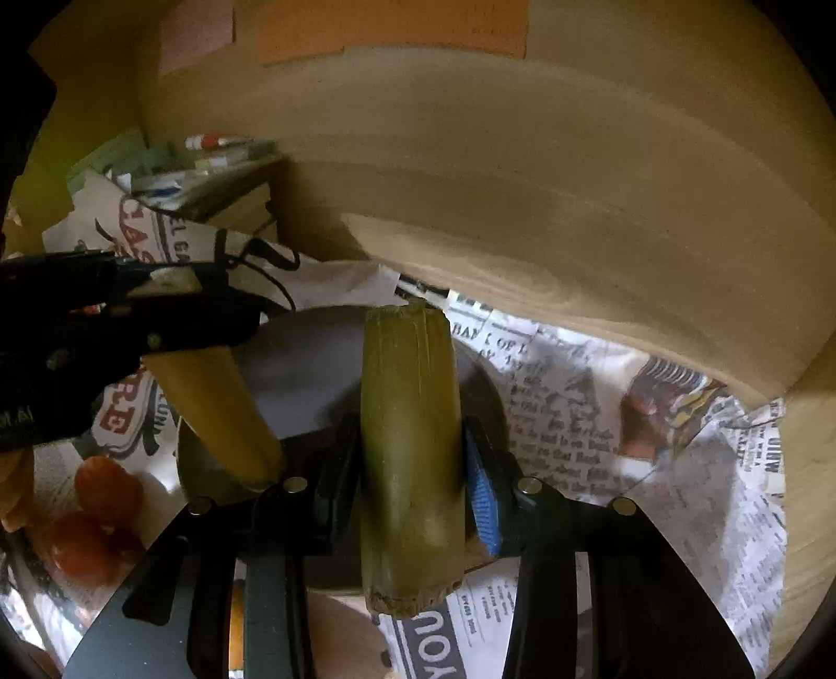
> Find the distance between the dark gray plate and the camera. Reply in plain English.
Around 8.4 inches.
